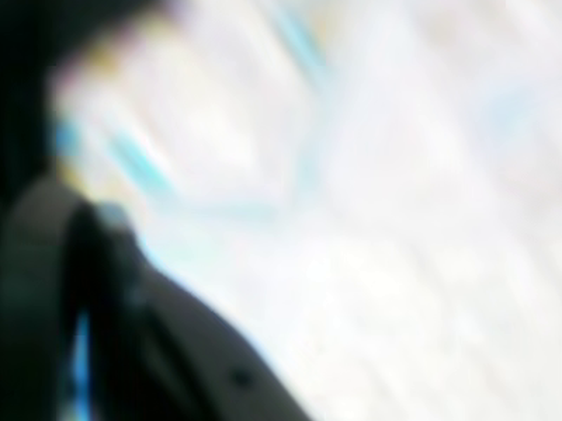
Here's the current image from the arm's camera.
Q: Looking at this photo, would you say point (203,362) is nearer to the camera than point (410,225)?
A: yep
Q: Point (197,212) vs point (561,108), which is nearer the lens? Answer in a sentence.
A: Of the two, point (197,212) and point (561,108), the one nearest the camera is point (197,212).
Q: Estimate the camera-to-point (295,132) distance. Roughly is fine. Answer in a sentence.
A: The camera sees point (295,132) at a depth of 15 centimeters.
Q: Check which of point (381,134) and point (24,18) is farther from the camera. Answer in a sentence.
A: Comparing point (24,18) and point (381,134), the more distant object is point (381,134).
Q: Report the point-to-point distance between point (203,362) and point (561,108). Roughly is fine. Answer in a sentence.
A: The real-world distance between point (203,362) and point (561,108) is approximately 11 centimeters.
